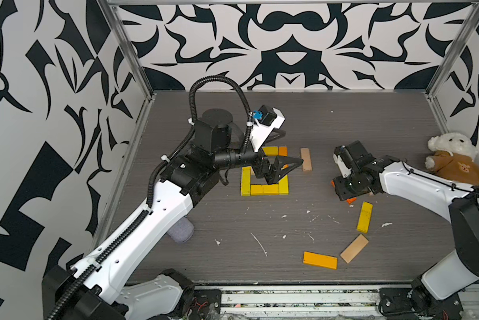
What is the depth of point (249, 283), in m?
0.81
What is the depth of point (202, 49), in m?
1.12
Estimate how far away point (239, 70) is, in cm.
119.5
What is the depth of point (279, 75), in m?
1.23
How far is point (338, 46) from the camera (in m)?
1.12
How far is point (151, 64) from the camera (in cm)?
116.1
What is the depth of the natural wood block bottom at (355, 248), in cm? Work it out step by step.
Actual size ≈ 8.9 cm
Edges: (344, 259), (366, 237)
Size in the image = √((366 − 344)² + (259 − 237)²) = 31 px
Focal length ≈ 300 px
Distance = focal length × actual size / size in the image = 300 × 8.9 / 31 = 86.1 cm
